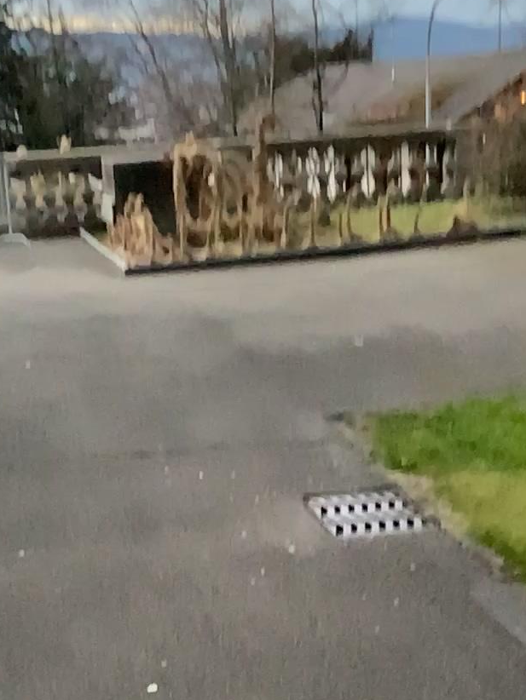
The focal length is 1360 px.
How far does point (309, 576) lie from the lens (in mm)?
4244

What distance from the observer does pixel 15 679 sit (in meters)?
3.54

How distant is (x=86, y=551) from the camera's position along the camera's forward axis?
179 inches

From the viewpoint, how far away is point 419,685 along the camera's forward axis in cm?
344

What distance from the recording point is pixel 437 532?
4609 mm
